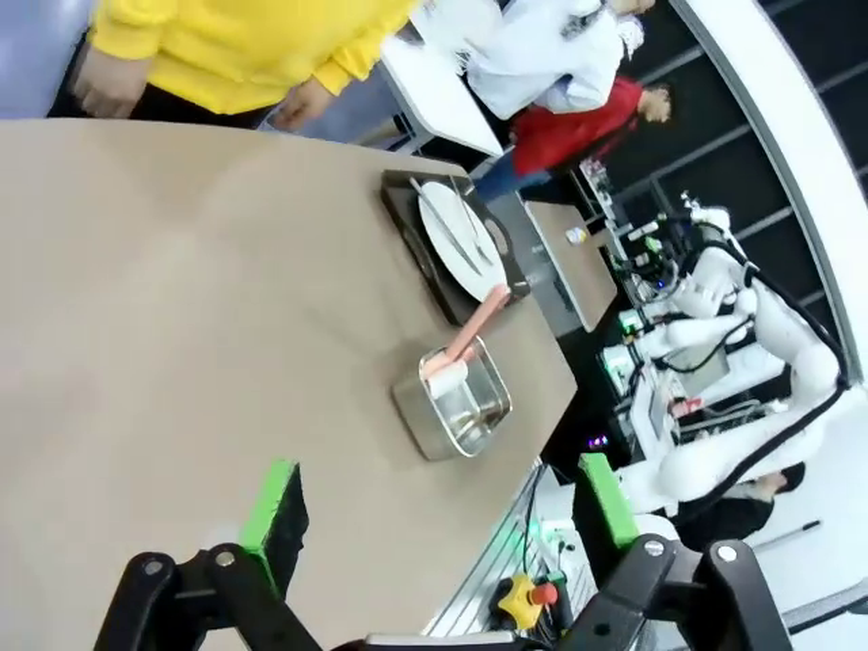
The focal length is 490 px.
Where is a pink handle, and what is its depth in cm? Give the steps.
Location: (498, 294)
Edges: (448, 360), (506, 285)
Apparent size = sqrt((506 - 448)^2 + (360 - 285)^2) = 95 px
Real size ≈ 11.1 cm
Distance = focal length * real size / apparent size = 490 * 11.1 / 95 = 57.3 cm
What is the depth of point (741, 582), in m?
0.079
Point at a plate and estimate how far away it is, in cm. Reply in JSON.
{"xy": [448, 202], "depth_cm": 89.2}
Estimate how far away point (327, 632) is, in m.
0.354
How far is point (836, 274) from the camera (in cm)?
301.8
